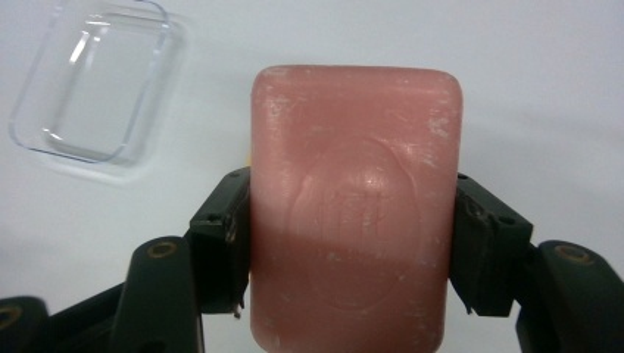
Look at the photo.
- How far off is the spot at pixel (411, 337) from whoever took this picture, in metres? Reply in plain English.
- From where the picture was taken, the spot at pixel (411, 337) is about 0.074 meters away.
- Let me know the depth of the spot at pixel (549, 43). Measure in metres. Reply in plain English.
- From the look of it, the spot at pixel (549, 43) is 0.244 meters from the camera.
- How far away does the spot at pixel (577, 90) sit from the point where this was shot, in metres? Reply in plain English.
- The spot at pixel (577, 90) appears at a camera distance of 0.235 meters.
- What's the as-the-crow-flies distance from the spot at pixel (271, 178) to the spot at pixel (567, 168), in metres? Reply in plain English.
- A string stretched from the spot at pixel (271, 178) to the spot at pixel (567, 168) would measure 0.244 meters.
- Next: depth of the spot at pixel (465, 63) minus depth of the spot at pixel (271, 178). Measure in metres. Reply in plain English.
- The distance from the camera to the spot at pixel (465, 63) exceeds that to the spot at pixel (271, 178) by 0.175 meters.
